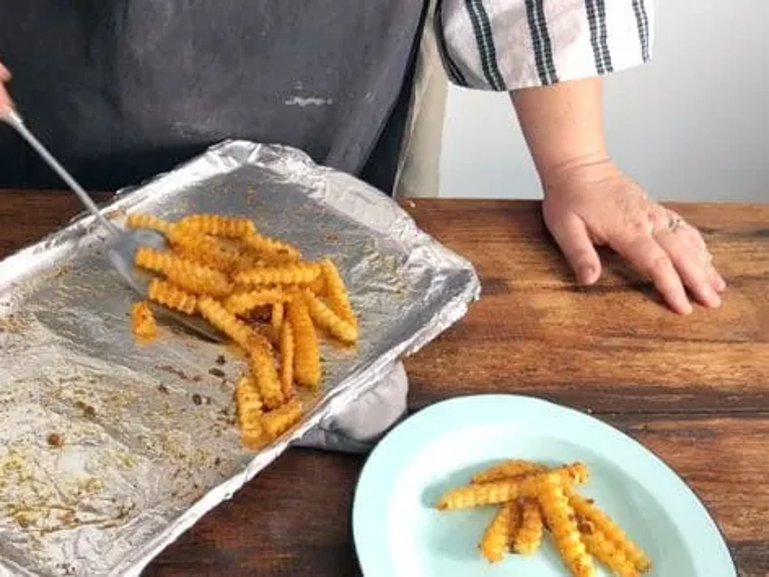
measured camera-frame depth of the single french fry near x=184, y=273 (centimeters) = 119.2
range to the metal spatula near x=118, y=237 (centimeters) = 124.7
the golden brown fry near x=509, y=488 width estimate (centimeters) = 1.3
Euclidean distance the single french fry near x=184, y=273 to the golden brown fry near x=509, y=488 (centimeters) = 29.0
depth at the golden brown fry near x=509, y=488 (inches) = 41.6
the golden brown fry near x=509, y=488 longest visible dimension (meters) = 0.099
